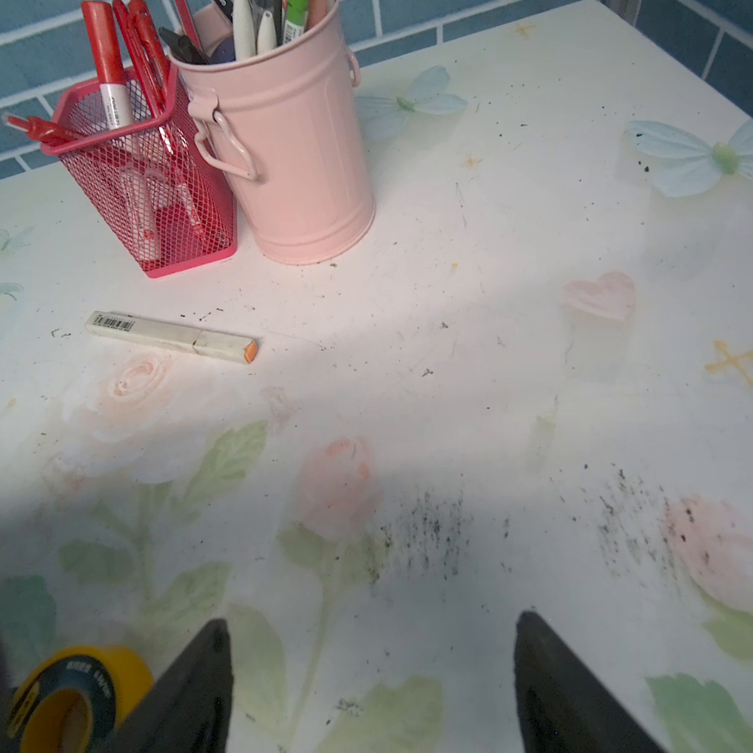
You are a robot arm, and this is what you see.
lateral and vertical TCP move to the yellow sealing tape spool near <85, 688> ... left: 10.9 centimetres / down: 8.4 centimetres
sideways alignment to the barcode near <110, 322> ... left: 17.6 centimetres
gripper advance to level with the barcode near <110, 322> ... 21.8 centimetres
